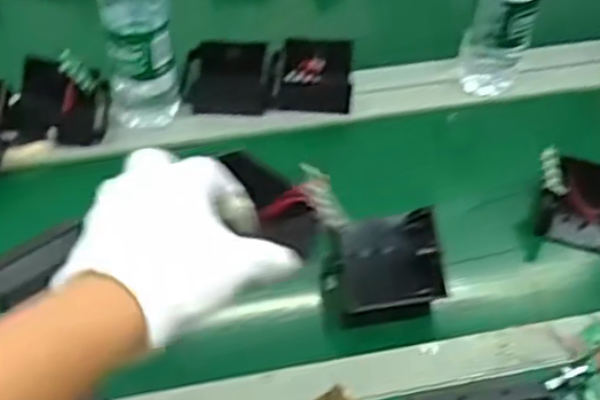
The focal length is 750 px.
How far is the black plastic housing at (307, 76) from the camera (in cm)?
83.9
